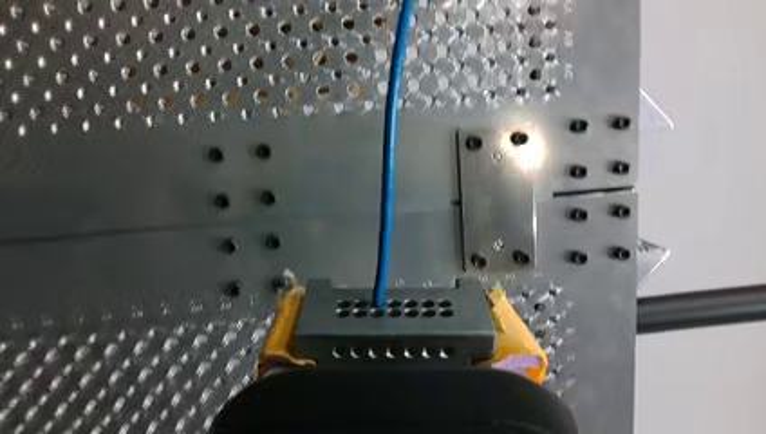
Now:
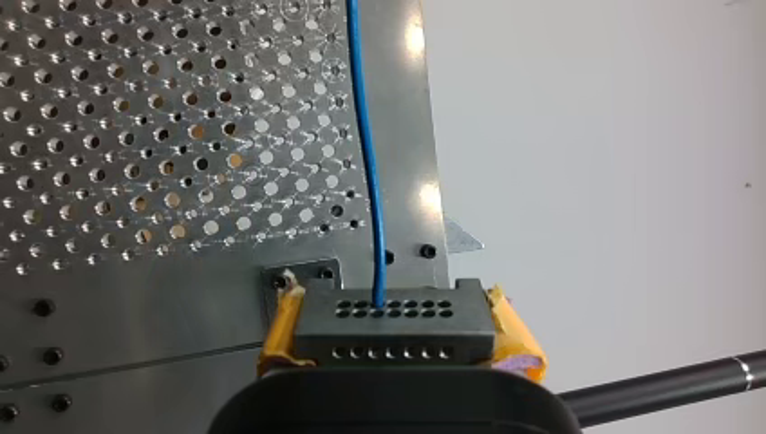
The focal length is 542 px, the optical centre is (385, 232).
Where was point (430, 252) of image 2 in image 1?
[625, 124]
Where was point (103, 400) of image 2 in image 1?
[309, 242]
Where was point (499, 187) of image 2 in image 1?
[692, 66]
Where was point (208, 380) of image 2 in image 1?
[401, 233]
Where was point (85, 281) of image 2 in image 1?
[300, 129]
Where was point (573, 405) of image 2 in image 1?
[739, 299]
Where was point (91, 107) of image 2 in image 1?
out of view
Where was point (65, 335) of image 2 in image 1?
[280, 179]
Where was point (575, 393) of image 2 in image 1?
[740, 288]
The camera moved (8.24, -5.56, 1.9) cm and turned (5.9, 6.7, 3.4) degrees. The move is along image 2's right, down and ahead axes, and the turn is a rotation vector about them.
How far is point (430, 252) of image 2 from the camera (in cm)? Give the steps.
Same point in image 1: (625, 124)
Lens distortion: small
Without the rotation = (625, 124) rotated by (-5.9, -6.7, -3.4) degrees = (545, 173)
Shift in x = 545 - 430 = 115 px
Pixels from centre = 545 - 385 = 160 px
Depth = (focal length * move right - pixels from centre * move ahead) / shift = (542 * 8.24 - 160 * 1.9) / 115 = (4466.08 - 304) / 115 = 4162.08 / 115 = 36.2 cm
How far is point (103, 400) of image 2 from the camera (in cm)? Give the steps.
Same point in image 1: (309, 242)
Lens distortion: small
Without the rotation = (309, 242) rotated by (-5.9, -6.7, -3.4) degrees = (245, 306)
Shift in x = 245 - 103 = 142 px
Pixels from centre = 245 - 385 = -140 px
Depth = (focal length * move right - pixels from centre * move ahead) / shift = (542 * 8.24 - (-140) * 1.9) / 142 = (4466.08 - (-266)) / 142 = 4732.08 / 142 = 33.3 cm
